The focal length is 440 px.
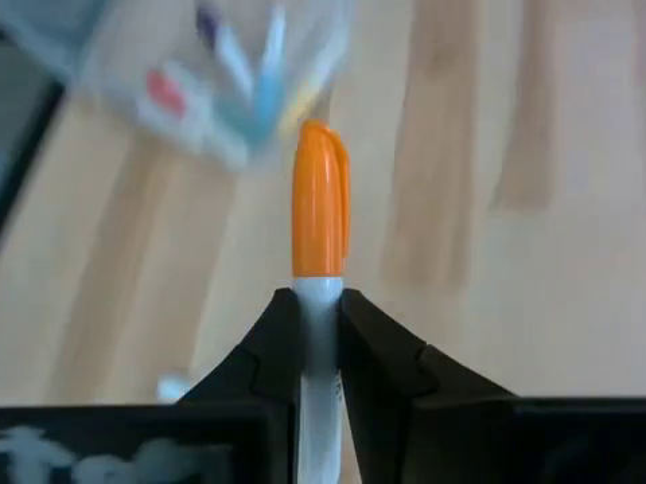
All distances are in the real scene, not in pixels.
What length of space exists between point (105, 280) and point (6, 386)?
0.076 metres

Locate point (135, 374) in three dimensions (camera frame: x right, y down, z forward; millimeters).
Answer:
(-98, 69, 221)

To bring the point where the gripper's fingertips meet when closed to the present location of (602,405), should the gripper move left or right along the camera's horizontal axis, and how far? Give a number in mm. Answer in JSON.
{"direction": "right", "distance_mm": 22}

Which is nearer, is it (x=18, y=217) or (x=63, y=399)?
(x=63, y=399)

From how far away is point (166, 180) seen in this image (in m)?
0.264

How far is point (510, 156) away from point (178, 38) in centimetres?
23.9

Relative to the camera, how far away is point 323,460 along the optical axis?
0.099 metres

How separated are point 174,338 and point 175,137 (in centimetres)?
12.3

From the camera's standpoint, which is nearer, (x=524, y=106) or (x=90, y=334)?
(x=90, y=334)

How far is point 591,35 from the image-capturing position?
0.944 feet

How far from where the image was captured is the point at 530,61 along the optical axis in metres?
0.283

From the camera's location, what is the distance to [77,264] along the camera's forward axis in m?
0.247

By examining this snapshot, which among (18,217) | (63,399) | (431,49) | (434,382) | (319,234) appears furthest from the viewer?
(431,49)

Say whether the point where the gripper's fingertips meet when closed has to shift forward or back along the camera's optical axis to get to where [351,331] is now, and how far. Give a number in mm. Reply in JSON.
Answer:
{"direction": "back", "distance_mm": 24}

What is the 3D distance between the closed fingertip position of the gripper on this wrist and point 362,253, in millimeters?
133

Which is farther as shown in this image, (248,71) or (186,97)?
(248,71)

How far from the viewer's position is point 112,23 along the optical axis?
1.044ft

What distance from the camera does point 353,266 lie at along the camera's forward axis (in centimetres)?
23.8

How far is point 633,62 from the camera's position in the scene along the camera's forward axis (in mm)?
278

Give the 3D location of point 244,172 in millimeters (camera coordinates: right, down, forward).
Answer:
(-48, -42, 263)

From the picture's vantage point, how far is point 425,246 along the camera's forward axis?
24.0 cm

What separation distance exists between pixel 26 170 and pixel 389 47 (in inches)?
10.03

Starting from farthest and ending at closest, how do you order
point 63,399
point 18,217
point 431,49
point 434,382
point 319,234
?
point 431,49
point 18,217
point 63,399
point 319,234
point 434,382

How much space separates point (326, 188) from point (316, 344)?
0.034 m

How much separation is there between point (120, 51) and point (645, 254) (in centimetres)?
35.0

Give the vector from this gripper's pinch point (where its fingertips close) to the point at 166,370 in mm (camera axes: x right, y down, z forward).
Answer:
(-82, 49, 112)

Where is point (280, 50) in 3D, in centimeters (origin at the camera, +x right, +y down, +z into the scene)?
(-2.9, -13.1, 29.7)
